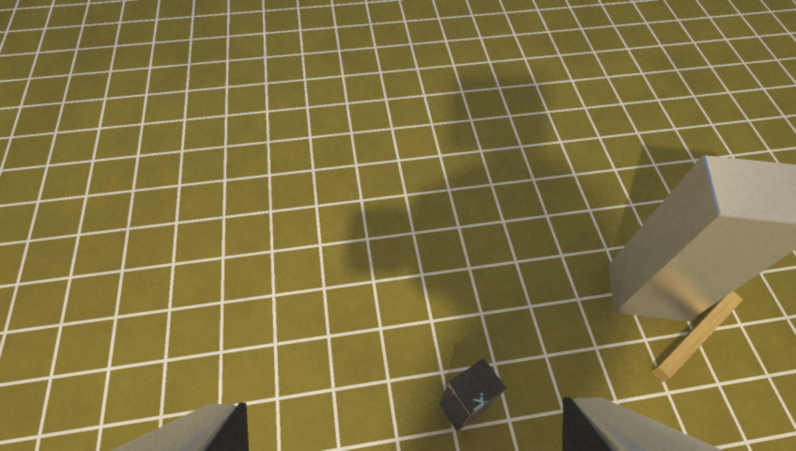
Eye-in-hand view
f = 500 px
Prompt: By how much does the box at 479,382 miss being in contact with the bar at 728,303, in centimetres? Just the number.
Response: 11.4

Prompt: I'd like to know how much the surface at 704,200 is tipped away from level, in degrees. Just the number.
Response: 90

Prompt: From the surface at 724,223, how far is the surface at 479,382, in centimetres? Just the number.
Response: 14.6

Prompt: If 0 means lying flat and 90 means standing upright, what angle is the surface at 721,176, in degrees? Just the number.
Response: 0

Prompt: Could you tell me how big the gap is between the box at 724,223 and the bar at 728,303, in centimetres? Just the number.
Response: 0.5

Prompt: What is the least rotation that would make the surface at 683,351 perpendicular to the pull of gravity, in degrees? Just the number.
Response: 0

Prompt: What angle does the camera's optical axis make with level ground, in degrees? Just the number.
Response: 59

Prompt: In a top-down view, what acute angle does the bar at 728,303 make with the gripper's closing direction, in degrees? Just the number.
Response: 38

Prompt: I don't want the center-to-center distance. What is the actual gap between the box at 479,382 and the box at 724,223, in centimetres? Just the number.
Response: 11.6

